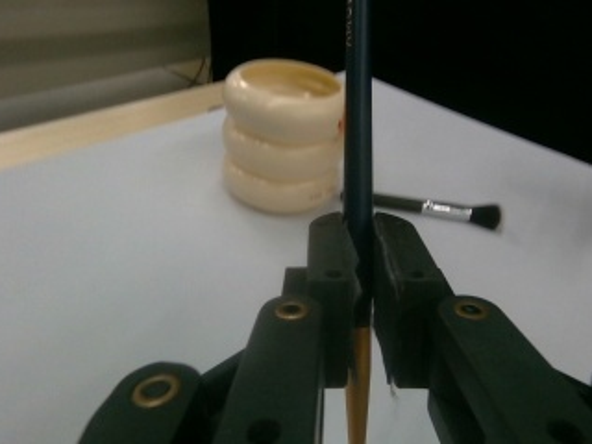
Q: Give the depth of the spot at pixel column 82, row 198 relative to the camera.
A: The depth is 31.9 cm.
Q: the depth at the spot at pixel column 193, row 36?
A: Around 173.2 cm.
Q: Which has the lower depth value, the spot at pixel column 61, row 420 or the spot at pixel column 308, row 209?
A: That's the spot at pixel column 61, row 420.
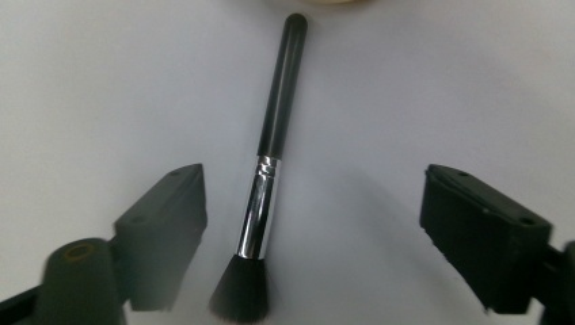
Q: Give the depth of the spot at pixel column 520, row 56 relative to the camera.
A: The depth is 14.1 cm.
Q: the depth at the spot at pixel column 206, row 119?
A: Around 15.2 cm.
